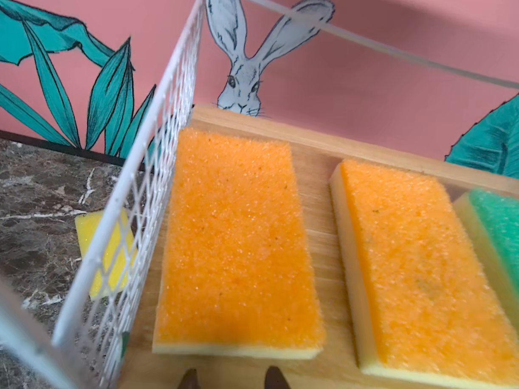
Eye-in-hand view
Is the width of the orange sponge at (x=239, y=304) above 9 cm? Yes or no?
No
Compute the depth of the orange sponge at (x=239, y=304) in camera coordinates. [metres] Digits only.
0.118
